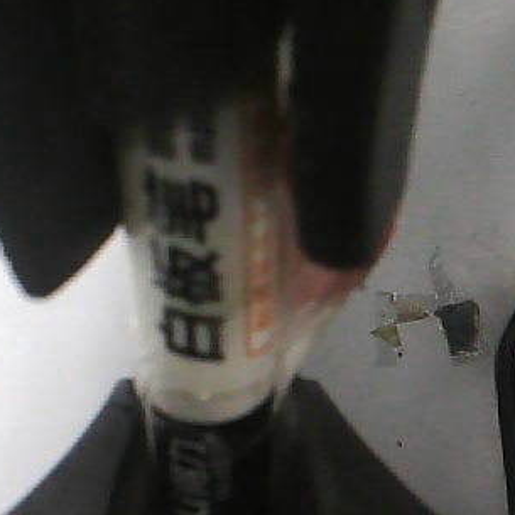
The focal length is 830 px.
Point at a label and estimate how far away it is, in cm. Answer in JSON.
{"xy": [213, 465], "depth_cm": 9.3}
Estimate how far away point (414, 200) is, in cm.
121.4
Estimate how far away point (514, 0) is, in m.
1.309
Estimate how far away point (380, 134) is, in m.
0.061
